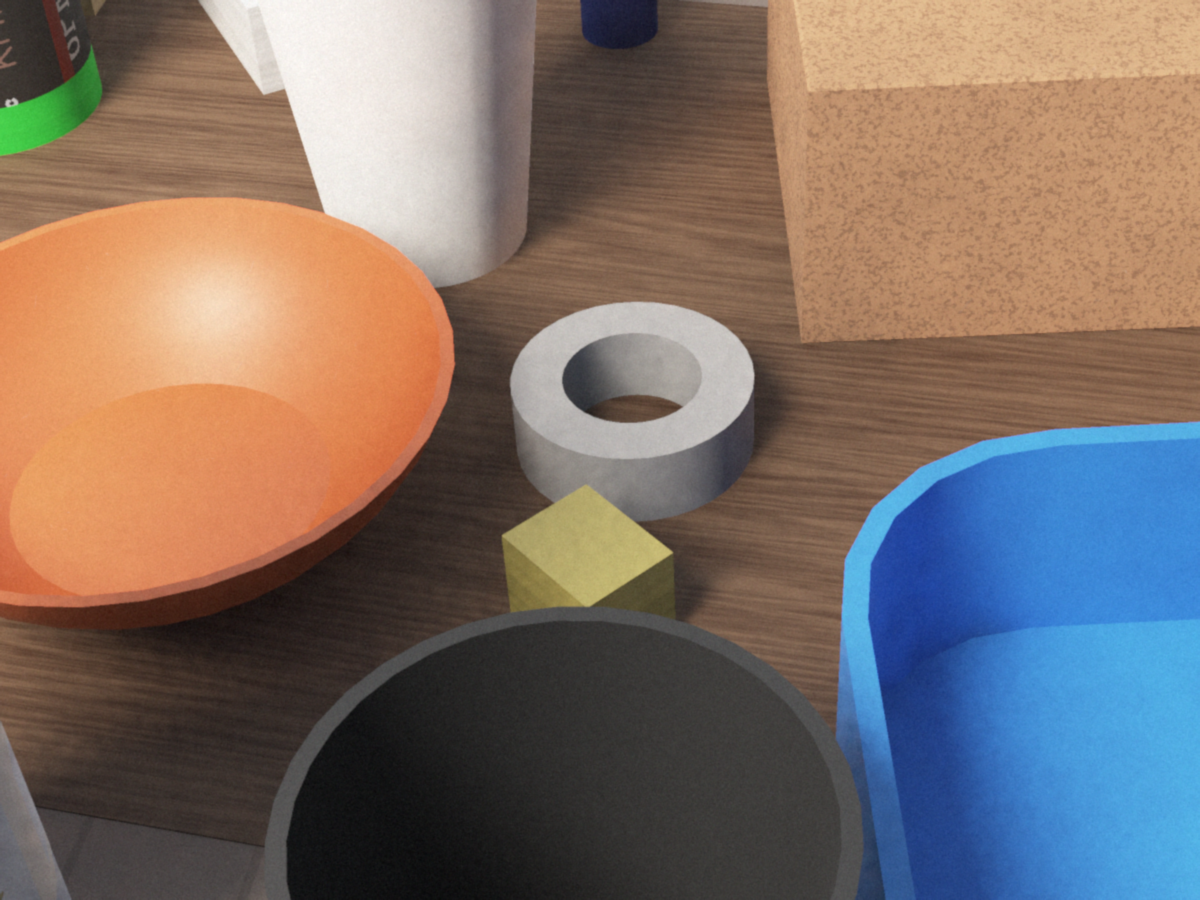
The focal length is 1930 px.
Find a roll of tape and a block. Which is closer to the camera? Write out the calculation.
Roll of tape: at (635, 364), depth ≈ 45.7 cm
Block: at (587, 560), depth ≈ 38.8 cm
Depths: 38.8 < 45.7
Answer: block
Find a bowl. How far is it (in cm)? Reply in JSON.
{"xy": [201, 404], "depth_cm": 46.3}
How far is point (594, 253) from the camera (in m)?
0.507
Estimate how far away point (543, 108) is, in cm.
56.1
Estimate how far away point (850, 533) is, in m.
0.425
